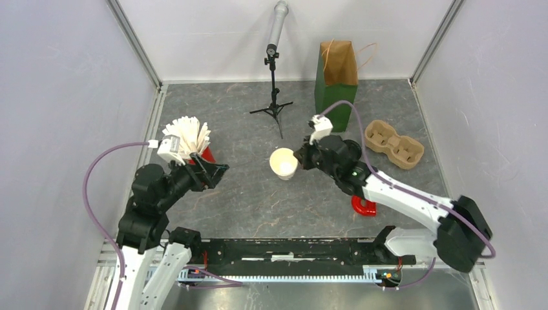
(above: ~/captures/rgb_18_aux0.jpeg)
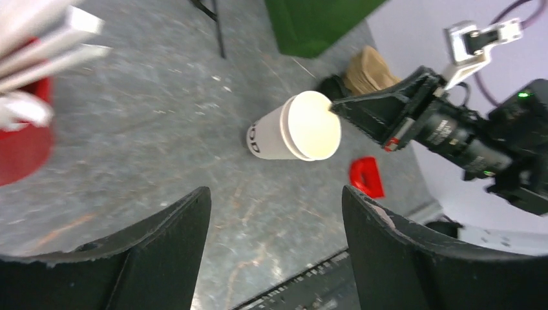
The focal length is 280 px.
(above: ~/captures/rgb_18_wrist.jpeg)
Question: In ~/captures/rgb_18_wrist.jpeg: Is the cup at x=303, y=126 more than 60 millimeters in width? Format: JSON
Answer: {"value": true}

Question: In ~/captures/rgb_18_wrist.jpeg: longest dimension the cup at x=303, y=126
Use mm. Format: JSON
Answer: {"value_mm": 134}

